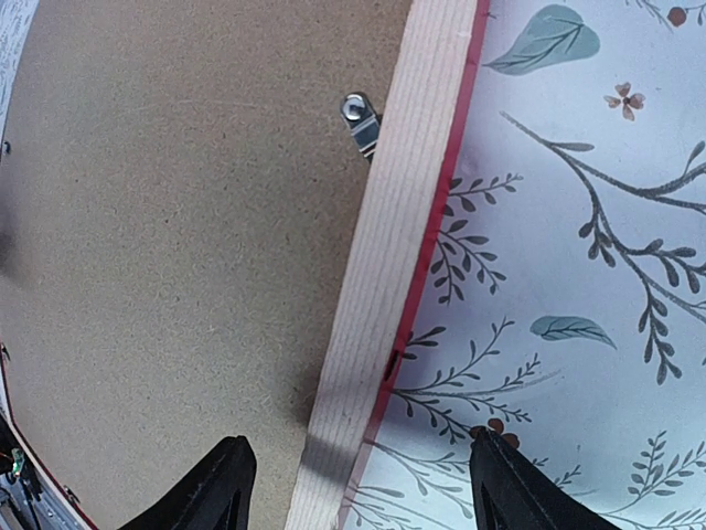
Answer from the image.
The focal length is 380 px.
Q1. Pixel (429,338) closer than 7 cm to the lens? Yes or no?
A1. no

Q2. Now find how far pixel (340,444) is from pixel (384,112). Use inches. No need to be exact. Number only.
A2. 4

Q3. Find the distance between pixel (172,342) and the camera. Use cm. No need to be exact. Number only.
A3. 13

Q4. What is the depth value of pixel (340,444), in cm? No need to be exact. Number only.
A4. 11

